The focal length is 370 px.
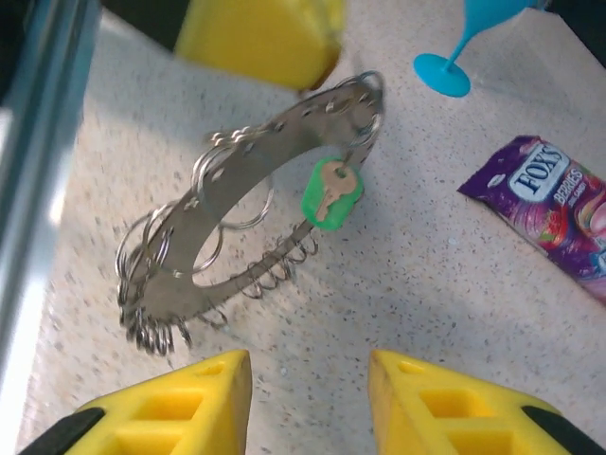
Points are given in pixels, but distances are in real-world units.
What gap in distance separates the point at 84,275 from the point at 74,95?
156 mm

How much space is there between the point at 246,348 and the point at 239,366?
141 millimetres

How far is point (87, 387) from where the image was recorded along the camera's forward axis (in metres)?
0.184

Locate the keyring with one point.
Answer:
(248,186)

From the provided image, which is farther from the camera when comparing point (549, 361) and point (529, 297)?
point (529, 297)

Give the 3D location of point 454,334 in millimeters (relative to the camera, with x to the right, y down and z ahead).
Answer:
(104, 71, 257)

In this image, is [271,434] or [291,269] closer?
[271,434]

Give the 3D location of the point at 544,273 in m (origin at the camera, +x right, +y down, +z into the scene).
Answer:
(0.204, 0.036, 0.311)

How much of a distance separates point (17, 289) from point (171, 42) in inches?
7.05

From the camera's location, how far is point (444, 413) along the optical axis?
0.235 feet

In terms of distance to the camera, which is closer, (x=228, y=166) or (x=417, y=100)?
(x=228, y=166)

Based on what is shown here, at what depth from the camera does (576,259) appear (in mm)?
303

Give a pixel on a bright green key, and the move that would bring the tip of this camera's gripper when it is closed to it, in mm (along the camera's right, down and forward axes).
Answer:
(331, 193), offset (10, -50, 62)

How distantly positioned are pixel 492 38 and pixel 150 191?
533 millimetres

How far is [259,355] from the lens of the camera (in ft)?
0.705

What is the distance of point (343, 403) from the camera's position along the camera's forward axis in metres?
0.213

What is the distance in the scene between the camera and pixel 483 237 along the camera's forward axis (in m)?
0.314

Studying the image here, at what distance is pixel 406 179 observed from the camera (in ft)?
1.069

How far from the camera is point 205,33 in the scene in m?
0.092
